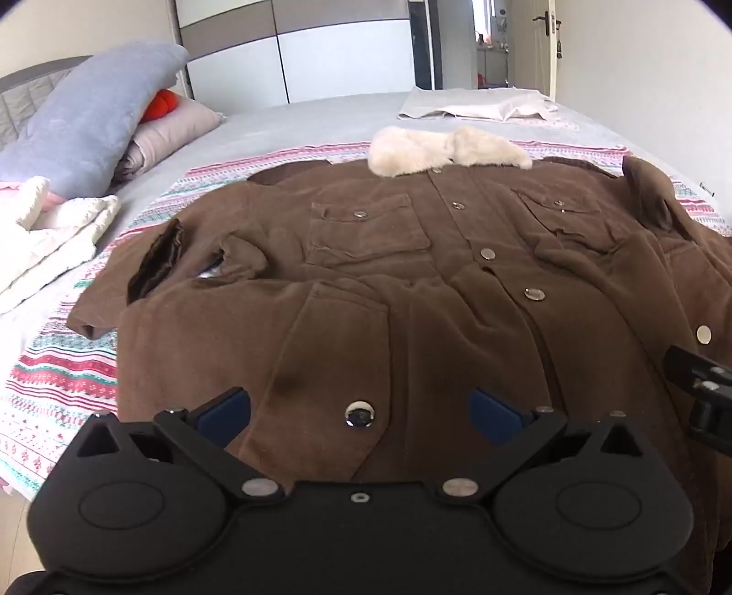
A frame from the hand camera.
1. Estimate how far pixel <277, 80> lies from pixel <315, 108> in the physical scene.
110.0 cm
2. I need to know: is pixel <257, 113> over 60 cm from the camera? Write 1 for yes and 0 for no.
1
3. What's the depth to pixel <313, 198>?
41.6 cm
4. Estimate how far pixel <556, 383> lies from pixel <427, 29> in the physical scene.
229.7 cm
